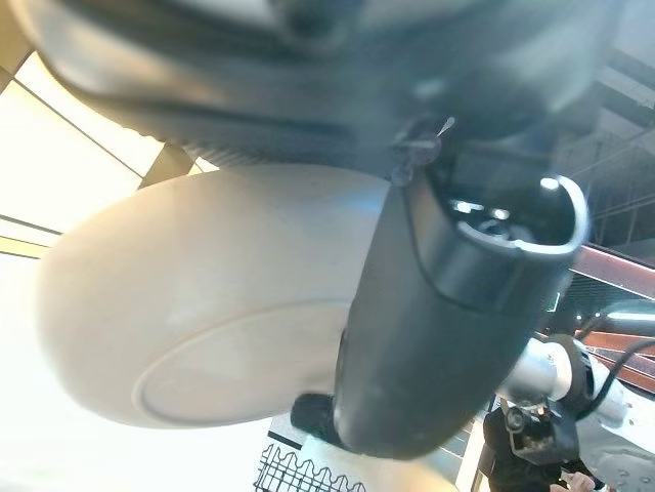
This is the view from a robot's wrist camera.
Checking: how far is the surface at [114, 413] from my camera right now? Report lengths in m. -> 0.106 m
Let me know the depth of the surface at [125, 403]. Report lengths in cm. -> 10.4 cm
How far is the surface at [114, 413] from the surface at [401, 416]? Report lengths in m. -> 0.097 m
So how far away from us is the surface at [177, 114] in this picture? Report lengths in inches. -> 2.2 in
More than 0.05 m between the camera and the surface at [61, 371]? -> yes
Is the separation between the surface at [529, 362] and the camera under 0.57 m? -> yes
